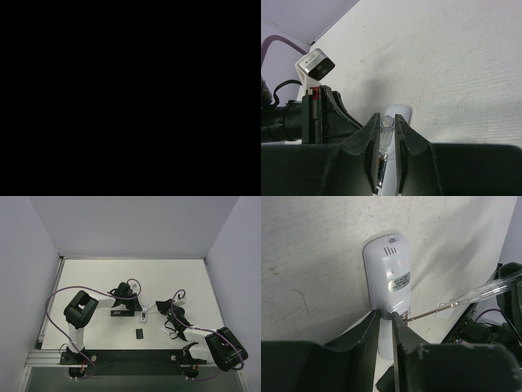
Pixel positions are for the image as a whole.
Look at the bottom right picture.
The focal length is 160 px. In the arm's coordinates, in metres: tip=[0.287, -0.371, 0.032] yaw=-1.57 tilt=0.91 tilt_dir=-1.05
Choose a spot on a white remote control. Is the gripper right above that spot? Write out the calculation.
White remote control: at (387, 273)
Where the gripper would land: (385, 314)
Gap right in the picture ≈ -0.001 m
Gap up in the picture ≈ 0.041 m
Picture right, in the arm's axes = (cos(yaw), sin(yaw)) = (cos(-1.57), sin(-1.57)) = (0.001, -1.000)
Picture up, in the arm's axes = (-sin(yaw), cos(yaw)) = (1.000, 0.001)
Move = gap right × picture right + gap up × picture up = -0.001 × (0.001, -1.000) + 0.041 × (1.000, 0.001) = (0.041, 0.001) m
Target = tip + move = (0.287, -0.371) + (0.041, 0.001) = (0.328, -0.370) m
Length of the move = √(0.041² + 0.001²) = 0.041 m
Lined up (within 0.02 m)? 0.041 ≥ 0.02, so no
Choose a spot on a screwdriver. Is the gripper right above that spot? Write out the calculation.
Screwdriver: at (481, 292)
Where the gripper would land: (385, 314)
Gap right in the picture ≈ 0.069 m
Gap up in the picture ≈ 0.018 m
Picture right, in the arm's axes = (cos(yaw), sin(yaw)) = (cos(-1.57), sin(-1.57)) = (0.001, -1.000)
Picture up, in the arm's axes = (-sin(yaw), cos(yaw)) = (1.000, 0.001)
Move = gap right × picture right + gap up × picture up = 0.069 × (0.001, -1.000) + 0.018 × (1.000, 0.001) = (0.018, -0.069) m
Target = tip + move = (0.287, -0.371) + (0.018, -0.069) = (0.305, -0.440) m
Length of the move = √(0.018² + (-0.069)²) = 0.071 m
Lined up (within 0.02 m)? 0.071 ≥ 0.02, so no
